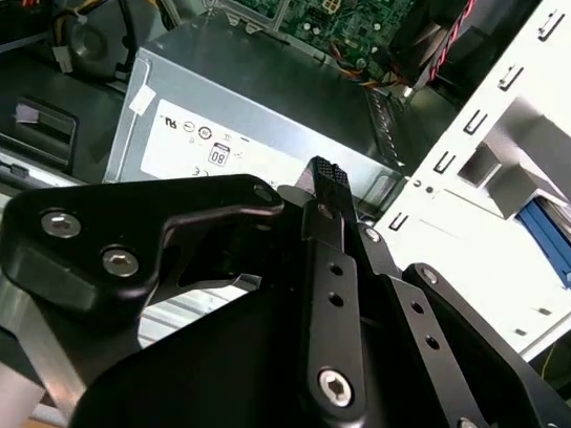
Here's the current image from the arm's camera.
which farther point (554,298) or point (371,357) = Point (554,298)
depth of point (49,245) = 6.9 cm
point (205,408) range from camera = 6.1 cm
